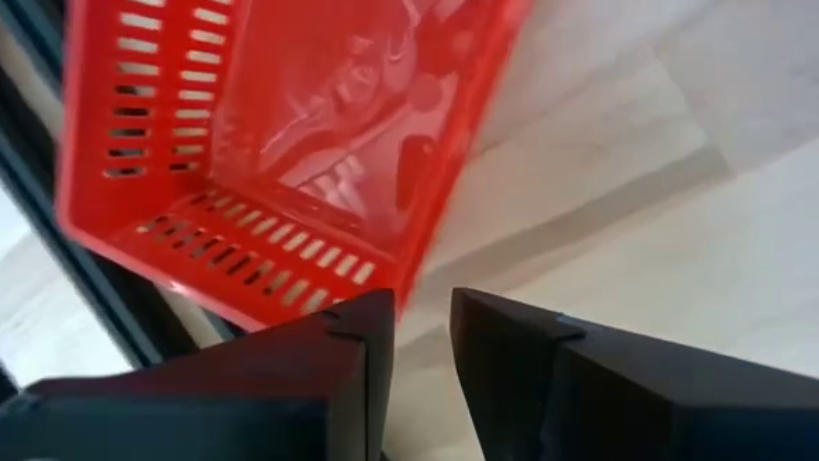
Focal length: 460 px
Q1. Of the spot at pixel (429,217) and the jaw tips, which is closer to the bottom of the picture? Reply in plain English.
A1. The jaw tips are closer to the bottom edge than the spot at pixel (429,217).

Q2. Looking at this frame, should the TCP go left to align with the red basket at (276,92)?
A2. Yes.

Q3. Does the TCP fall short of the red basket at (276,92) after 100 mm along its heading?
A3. No.

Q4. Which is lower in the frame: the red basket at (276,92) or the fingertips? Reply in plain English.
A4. In the frame, the fingertips appear lower than the red basket at (276,92).

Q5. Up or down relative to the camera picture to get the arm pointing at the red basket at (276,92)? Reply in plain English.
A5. Looks like up.

